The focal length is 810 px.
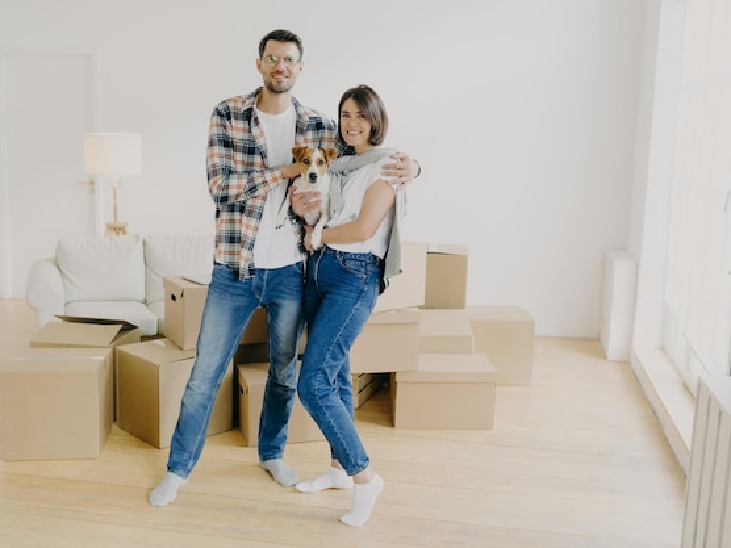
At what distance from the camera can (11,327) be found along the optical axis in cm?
540

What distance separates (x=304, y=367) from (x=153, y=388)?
1.00m

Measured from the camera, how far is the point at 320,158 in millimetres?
2728

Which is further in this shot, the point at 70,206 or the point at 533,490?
the point at 70,206

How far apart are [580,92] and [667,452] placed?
9.08 ft

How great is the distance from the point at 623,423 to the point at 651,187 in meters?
1.63

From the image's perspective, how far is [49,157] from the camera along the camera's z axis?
20.5 feet

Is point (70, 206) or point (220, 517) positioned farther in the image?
point (70, 206)

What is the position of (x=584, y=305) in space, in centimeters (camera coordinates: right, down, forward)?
(153, 22, 563)

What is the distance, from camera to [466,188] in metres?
5.65

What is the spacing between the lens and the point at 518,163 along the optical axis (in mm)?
5569

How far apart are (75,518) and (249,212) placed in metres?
1.23

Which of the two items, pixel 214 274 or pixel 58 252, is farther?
pixel 58 252

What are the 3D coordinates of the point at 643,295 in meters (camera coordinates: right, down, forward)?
(1.68, 0.13, 4.86)

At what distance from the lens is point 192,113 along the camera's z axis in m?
5.96

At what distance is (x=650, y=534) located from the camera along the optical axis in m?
2.81

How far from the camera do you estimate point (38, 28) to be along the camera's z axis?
6100 millimetres

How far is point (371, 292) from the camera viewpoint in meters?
2.81

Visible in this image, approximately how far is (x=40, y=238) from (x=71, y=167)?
0.62m

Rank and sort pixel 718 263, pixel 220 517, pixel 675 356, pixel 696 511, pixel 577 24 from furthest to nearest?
1. pixel 577 24
2. pixel 675 356
3. pixel 718 263
4. pixel 220 517
5. pixel 696 511

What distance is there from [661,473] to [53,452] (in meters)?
2.50

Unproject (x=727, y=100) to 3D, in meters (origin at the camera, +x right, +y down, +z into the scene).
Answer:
(1.55, -0.74, 3.43)

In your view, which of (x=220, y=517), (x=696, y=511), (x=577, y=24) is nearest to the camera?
(x=696, y=511)
